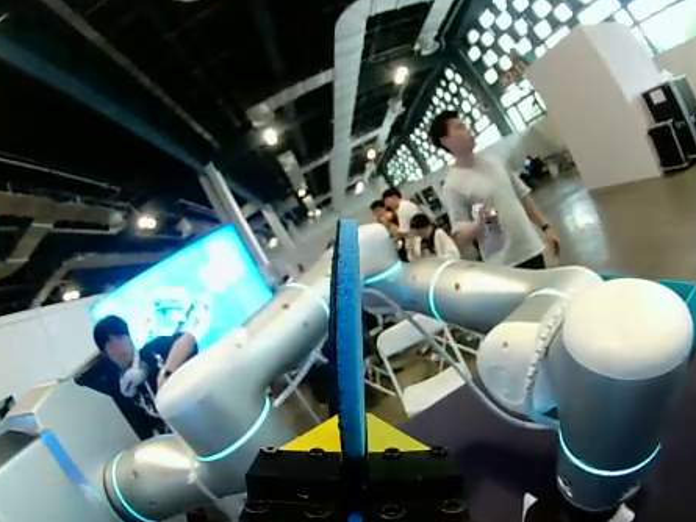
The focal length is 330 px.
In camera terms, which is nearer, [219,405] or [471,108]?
[219,405]

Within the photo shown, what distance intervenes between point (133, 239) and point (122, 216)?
28.70 inches

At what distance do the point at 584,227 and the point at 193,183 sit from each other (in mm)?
6803

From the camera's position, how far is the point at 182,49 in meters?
3.252

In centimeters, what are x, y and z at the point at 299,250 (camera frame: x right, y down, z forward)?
(-103.4, -22.5, 700.4)

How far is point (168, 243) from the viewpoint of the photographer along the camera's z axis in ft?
20.167

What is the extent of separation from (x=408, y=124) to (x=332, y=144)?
205.9cm

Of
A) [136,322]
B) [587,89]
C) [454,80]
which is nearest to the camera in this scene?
[136,322]

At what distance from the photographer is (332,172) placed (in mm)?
7393

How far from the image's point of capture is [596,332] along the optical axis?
0.148m

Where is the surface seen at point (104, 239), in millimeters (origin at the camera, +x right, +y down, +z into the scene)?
(-4488, -517, 4862)

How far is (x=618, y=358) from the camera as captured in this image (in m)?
0.127

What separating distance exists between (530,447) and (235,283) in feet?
5.608

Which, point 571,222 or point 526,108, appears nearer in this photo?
point 571,222

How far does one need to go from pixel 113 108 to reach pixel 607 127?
283.74 inches

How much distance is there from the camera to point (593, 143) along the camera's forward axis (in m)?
4.217

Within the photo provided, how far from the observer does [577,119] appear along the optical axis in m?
4.283

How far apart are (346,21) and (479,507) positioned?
5354 millimetres

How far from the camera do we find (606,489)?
5.55 inches

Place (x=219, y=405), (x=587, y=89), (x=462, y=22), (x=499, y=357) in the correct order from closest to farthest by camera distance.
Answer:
(x=499, y=357)
(x=219, y=405)
(x=587, y=89)
(x=462, y=22)

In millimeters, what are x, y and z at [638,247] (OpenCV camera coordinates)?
(2837, -228, 2295)

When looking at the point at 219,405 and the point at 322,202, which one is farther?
the point at 322,202

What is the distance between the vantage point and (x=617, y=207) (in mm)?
3433
